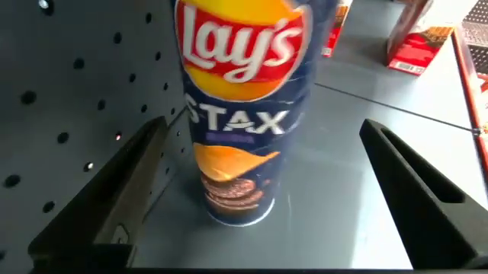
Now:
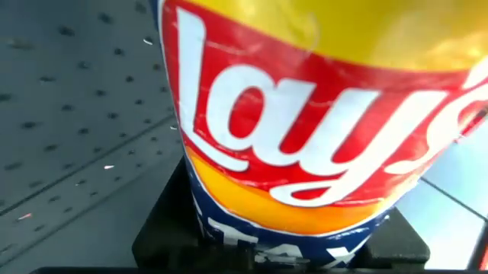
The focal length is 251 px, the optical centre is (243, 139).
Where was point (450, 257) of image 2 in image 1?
[472, 172]
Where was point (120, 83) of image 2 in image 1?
[127, 92]
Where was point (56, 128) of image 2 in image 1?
[57, 184]
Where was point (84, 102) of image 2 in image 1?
[88, 132]
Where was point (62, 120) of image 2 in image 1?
[64, 169]
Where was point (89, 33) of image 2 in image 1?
[84, 19]
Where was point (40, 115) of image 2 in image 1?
[32, 171]
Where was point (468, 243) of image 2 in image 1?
[476, 155]
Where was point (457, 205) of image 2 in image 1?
[451, 127]
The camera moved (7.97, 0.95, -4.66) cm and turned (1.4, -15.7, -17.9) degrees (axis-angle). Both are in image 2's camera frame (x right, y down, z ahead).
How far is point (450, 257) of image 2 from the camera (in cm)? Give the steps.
Same point in image 1: (472, 172)
Lens distortion: small
With the camera's turn undone = (472, 172) rotated by (-1.4, 15.7, 17.9) degrees = (612, 301)
Shift in x = 612 − 450 = 162 px
Pixels from centre = 612 − 243 = 369 px
Depth = (focal length × move right − pixels from centre × move ahead) / shift = (251 × 7.97 − 369 × (-4.66)) / 162 = (2000.47 − (-1719.54)) / 162 = 3720.01 / 162 = 23.0 cm
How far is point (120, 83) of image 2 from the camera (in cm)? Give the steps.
Same point in image 1: (127, 92)
Lens distortion: small
With the camera's turn undone = (127, 92) rotated by (-1.4, 15.7, 17.9) degrees = (219, 81)
Shift in x = 219 − 120 = 99 px
Pixels from centre = 219 − 243 = -24 px
Depth = (focal length × move right − pixels from centre × move ahead) / shift = (251 × 7.97 − (-24) × (-4.66)) / 99 = (2000.47 − 111.84) / 99 = 1888.63 / 99 = 19.1 cm
